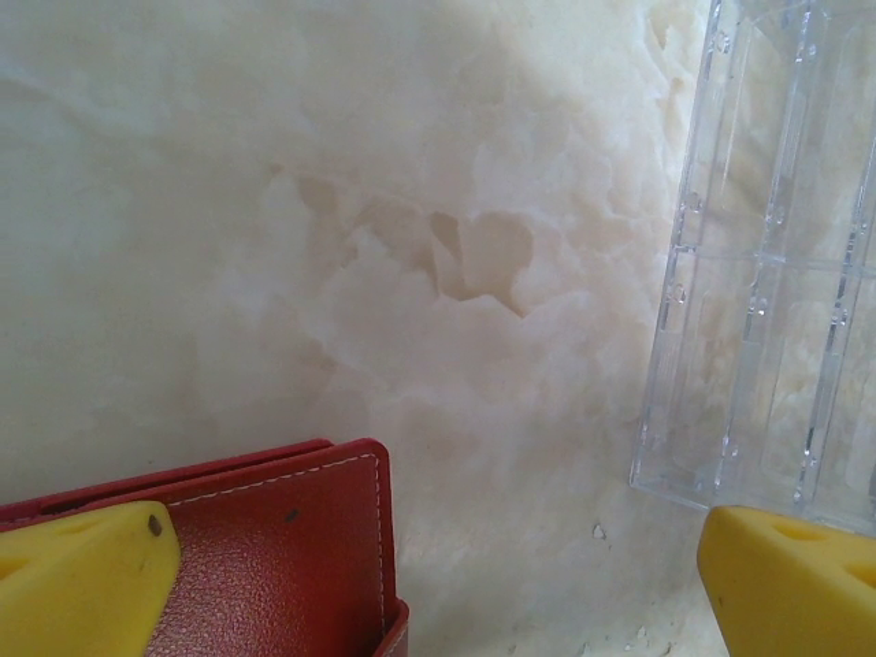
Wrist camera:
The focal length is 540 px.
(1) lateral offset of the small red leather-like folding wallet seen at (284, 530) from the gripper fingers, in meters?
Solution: Left: 0.030 meters.
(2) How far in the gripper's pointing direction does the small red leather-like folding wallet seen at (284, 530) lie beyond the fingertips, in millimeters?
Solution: 9 millimeters.
